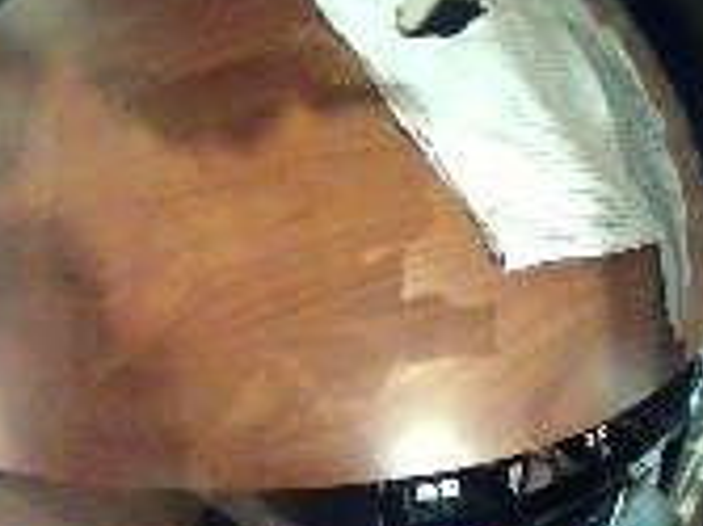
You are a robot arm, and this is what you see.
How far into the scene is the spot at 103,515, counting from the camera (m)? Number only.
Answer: 0.745
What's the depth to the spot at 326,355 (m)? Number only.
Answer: 0.204
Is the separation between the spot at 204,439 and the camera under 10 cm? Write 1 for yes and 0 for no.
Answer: 0
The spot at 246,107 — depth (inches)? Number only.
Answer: 8.2
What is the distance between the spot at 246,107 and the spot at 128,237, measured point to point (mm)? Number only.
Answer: 126
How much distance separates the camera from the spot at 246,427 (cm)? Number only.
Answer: 19.3
